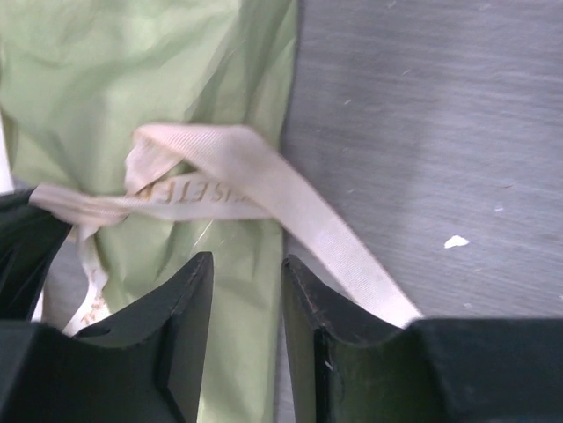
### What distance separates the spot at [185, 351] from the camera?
approx. 7.5 centimeters

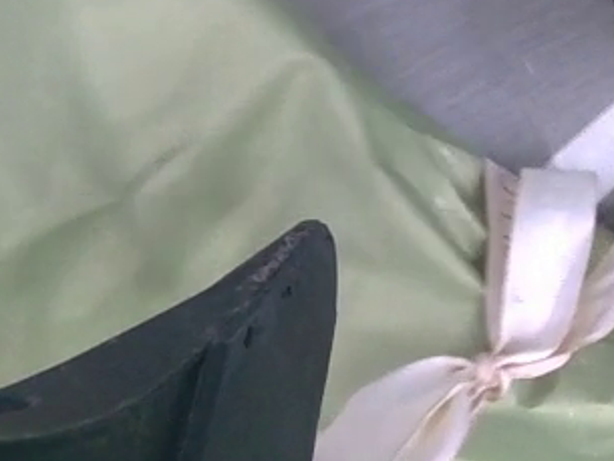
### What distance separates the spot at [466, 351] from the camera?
approx. 25.8 centimeters

